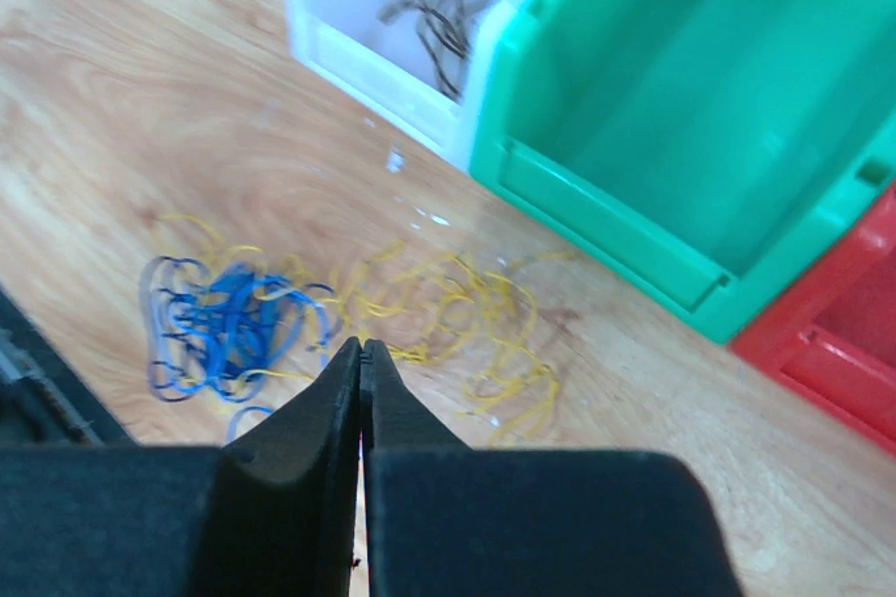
> how far the red bin near column 874, row 373 from gripper fingers
I need it in mm. Roughly is fine.
Approx. 156 mm
